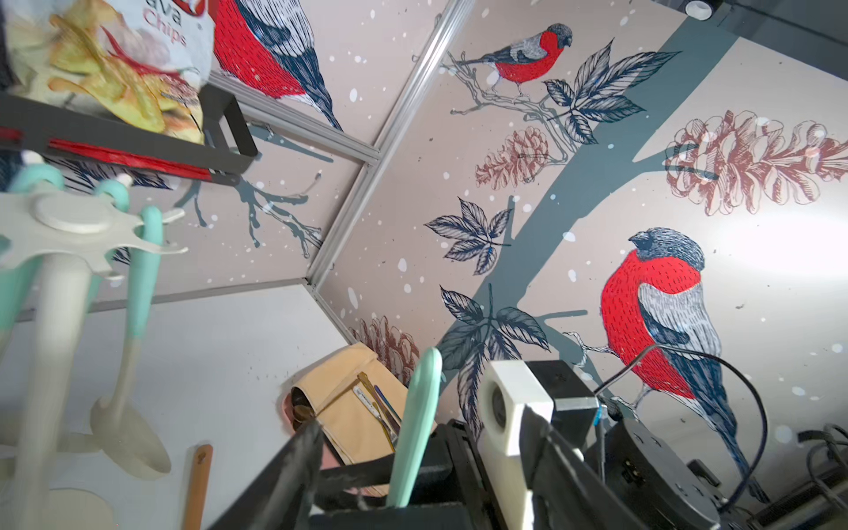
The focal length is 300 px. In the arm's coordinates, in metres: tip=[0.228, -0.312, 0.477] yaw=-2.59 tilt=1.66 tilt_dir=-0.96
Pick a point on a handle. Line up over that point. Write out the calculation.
Handle: pixel (399, 484)
Where the gripper would land: below the image
Gap right in the image ≈ 0.023 m
Gap up in the image ≈ 0.024 m
Image right, in the arm's axes = (cos(yaw), sin(yaw)) = (cos(-2.59), sin(-2.59)) = (-0.852, -0.524)
Image up, in the arm's axes = (-sin(yaw), cos(yaw)) = (0.524, -0.852)
Move = gap right × image right + gap up × image up = 0.023 × (-0.852, -0.524) + 0.024 × (0.524, -0.852) = (-0.007, -0.033) m
New position = tip + move = (0.228, -0.312) + (-0.007, -0.033) = (0.221, -0.345) m
Distance to move = √((-0.007)² + (-0.033)²) = 0.034 m
Already lined up (within 0.02 m)? 0.034 ≥ 0.02, so no
